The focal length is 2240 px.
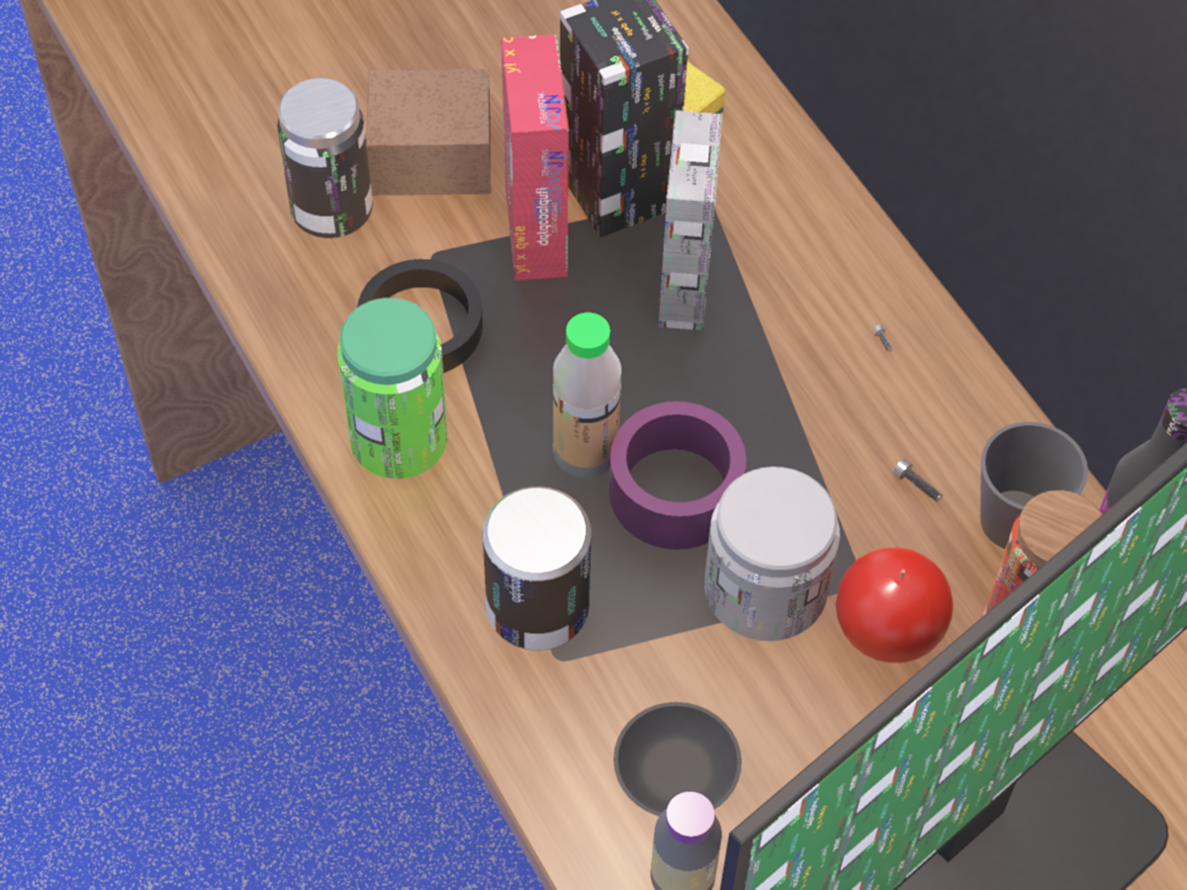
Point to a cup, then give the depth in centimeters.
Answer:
[1025, 473], 165.3 centimeters

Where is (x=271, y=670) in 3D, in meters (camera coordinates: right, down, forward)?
(-0.361, 0.253, 2.511)

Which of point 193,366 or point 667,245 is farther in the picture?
point 193,366

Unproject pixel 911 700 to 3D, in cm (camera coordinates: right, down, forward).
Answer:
(15.4, 12.4, 108.9)

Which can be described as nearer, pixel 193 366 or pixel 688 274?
pixel 688 274

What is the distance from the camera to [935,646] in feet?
5.13

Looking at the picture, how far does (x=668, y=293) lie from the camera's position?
1711mm

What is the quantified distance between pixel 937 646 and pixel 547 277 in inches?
16.94

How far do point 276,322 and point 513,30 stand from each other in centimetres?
35.8

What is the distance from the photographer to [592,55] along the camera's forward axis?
1.65 metres

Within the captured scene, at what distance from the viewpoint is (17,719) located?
247.4cm

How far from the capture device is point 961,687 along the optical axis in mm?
1143

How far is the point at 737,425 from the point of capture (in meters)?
1.70

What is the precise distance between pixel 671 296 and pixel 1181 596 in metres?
0.49

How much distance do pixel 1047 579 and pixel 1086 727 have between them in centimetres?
48.1

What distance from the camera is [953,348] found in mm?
1743

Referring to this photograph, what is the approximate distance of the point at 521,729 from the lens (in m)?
1.56

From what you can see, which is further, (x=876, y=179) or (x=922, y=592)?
(x=876, y=179)
